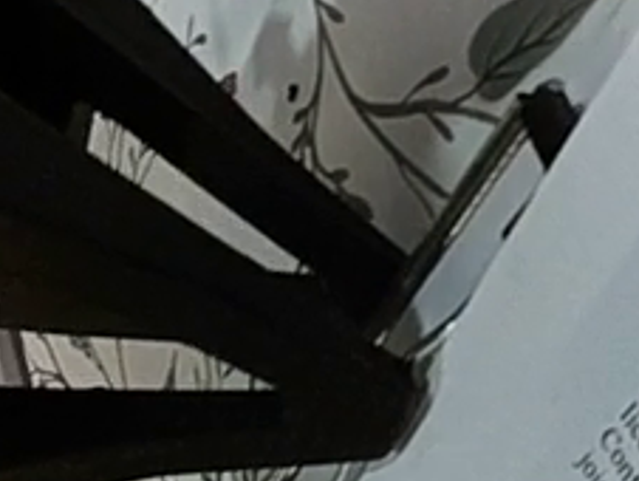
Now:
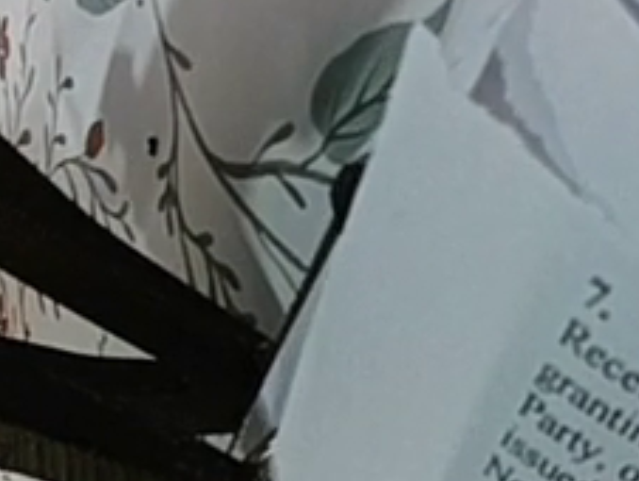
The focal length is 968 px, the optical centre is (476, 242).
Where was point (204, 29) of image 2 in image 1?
out of view
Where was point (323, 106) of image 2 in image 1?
[481, 50]
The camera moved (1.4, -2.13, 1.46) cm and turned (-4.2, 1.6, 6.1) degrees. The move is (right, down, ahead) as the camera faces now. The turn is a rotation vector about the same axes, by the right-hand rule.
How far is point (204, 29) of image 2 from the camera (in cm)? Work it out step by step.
In image 1: out of view, so can't triangulate
Depth ≈ 15.5 cm
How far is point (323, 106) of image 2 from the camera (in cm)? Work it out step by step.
In image 1: (481, 50)
Lens distortion: small
With the camera's turn undone = (481, 50) rotated by (4.2, -1.6, -6.1) degrees = (429, -23)
Parallax in y = -23 - 106 = -129 px
Pixels from centre = -23 - 242 = -265 px
Depth = (focal length · move down - pixels from centre · move ahead) / parallax = (968 · (-2.13) - (-265) · 1.46) / (-129) = (-2061.84 - (-386.9)) / (-129) = -1674.94 / (-129) = 13.0 cm
